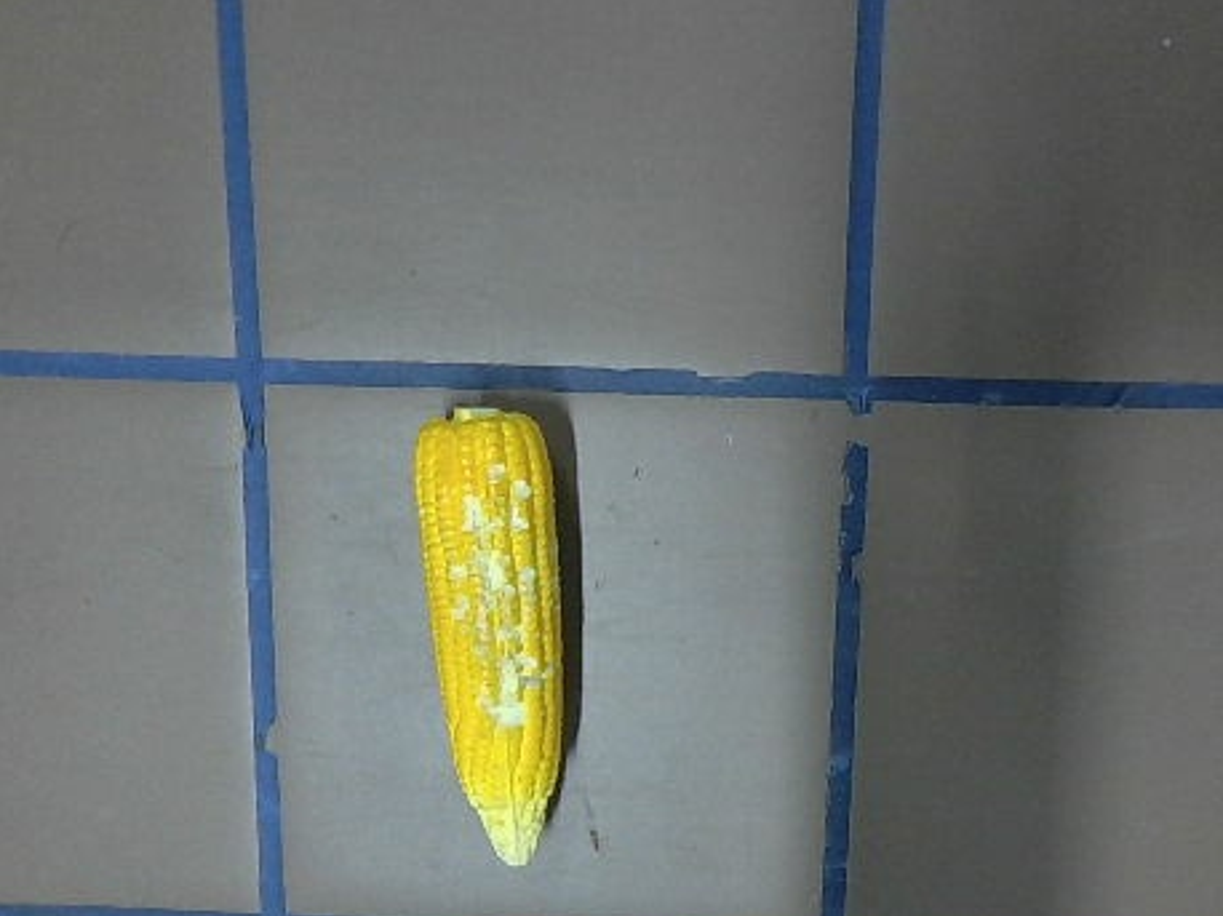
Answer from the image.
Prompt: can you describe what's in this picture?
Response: a yellow ear of corn with some whitish patches lies on a grey surface marked into a grid with blue tape-like lines.

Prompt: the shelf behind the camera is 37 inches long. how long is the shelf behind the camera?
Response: the shelf is 37 inches long.

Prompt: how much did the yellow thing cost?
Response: i can't tell its price from a photo.

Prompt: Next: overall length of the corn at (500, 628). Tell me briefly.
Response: It comes to about 18.2 cm.

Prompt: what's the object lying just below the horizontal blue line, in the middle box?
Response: an ear of corn

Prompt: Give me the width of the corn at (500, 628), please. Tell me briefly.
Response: Somewhere near 4.7 cm.

